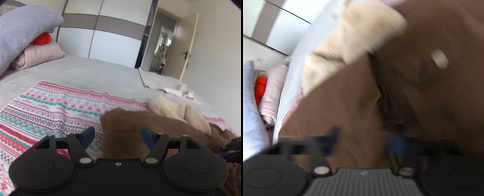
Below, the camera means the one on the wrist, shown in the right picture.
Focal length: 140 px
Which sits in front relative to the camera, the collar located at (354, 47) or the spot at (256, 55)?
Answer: The collar located at (354, 47)
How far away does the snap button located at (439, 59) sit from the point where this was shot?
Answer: 13.6cm
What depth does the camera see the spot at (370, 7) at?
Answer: 23.3cm
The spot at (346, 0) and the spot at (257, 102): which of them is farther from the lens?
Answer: The spot at (257, 102)
